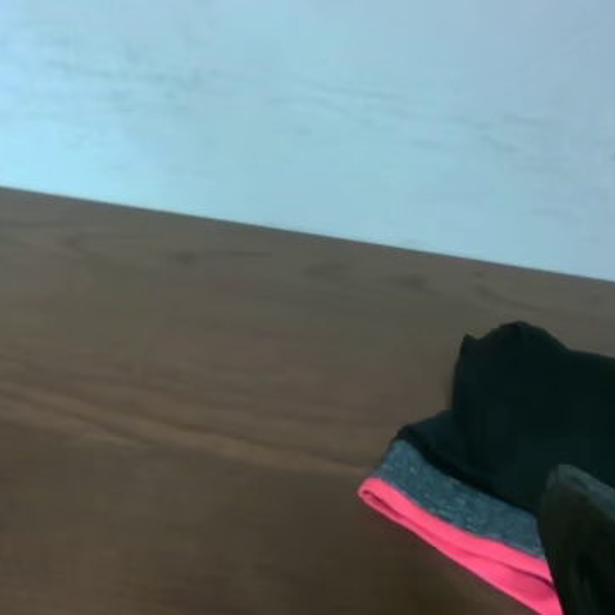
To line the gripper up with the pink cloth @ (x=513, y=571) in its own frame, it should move 12.1 cm right and 16.2 cm down.
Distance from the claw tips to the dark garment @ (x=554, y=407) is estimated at 29.6 cm.
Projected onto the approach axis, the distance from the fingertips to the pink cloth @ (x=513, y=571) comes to 12.2 cm.
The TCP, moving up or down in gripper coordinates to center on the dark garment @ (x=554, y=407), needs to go 12.3 cm down.
